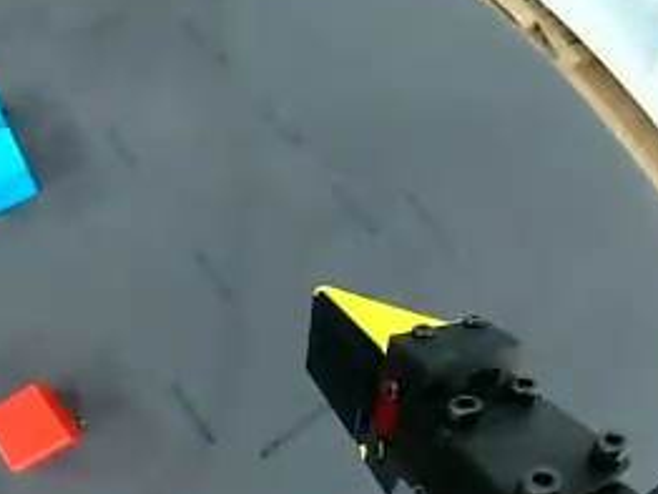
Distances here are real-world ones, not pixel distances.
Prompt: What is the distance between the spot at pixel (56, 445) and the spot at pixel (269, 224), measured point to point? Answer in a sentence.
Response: The distance of the spot at pixel (56, 445) from the spot at pixel (269, 224) is about 15 cm.

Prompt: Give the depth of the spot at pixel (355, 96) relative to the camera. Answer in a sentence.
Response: The scene depth at the spot at pixel (355, 96) is 32 cm.

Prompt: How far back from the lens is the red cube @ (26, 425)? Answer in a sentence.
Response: In this image, the depth of the red cube @ (26, 425) is roughly 19 cm.

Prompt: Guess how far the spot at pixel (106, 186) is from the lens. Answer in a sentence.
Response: From where the picture was taken, the spot at pixel (106, 186) is about 26 cm away.

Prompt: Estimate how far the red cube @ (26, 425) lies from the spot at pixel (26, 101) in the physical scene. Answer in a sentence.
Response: The distance of the spot at pixel (26, 101) from the red cube @ (26, 425) is about 19 cm.

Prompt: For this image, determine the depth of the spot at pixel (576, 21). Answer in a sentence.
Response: The picture puts the spot at pixel (576, 21) at a depth of 131 cm.

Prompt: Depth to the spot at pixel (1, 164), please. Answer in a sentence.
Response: Relative to the camera, the spot at pixel (1, 164) sits at a depth of 22 cm.

